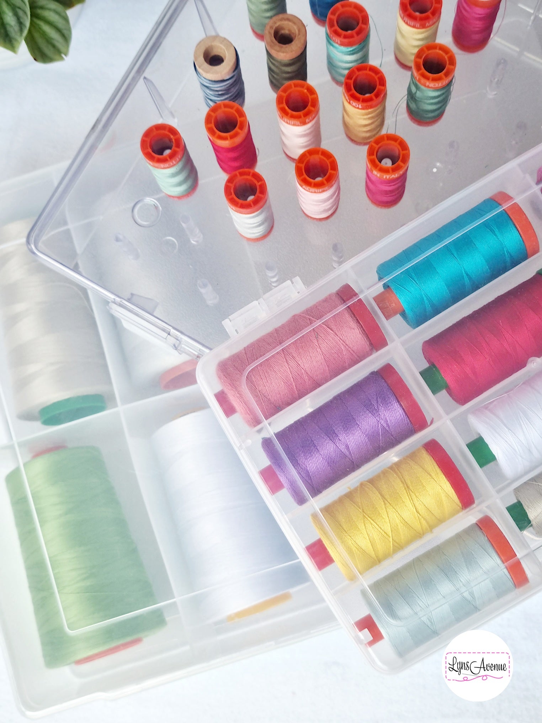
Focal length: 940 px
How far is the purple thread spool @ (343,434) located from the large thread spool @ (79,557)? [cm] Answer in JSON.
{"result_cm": 14.7}

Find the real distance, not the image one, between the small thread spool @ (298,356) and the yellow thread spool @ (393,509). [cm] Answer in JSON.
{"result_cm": 7.8}

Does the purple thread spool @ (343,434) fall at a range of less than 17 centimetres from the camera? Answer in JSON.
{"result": false}

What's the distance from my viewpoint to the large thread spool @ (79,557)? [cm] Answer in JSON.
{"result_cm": 45.7}

